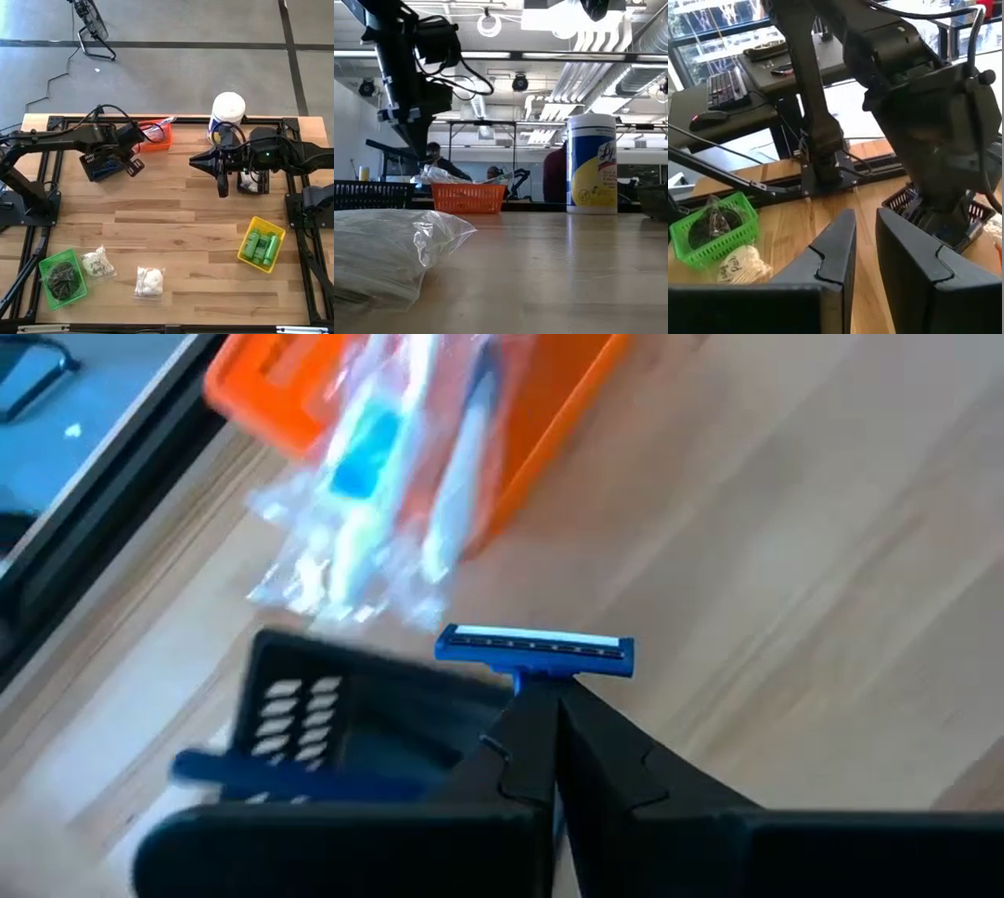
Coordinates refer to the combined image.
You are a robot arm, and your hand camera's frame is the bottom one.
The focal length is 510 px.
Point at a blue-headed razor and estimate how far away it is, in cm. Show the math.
Location: (535, 649)
Edges: (436, 654), (633, 668)
Size in pixels = √((633 − 436)² + (668 − 654)²) = 197 px
Real size ≈ 3.9 cm
Depth = focal length × real size ÷ size in pixels = 510 × 3.9 ÷ 197 = 10.1 cm
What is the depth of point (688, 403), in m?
0.205
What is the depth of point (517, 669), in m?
0.103
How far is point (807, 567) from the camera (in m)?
0.196
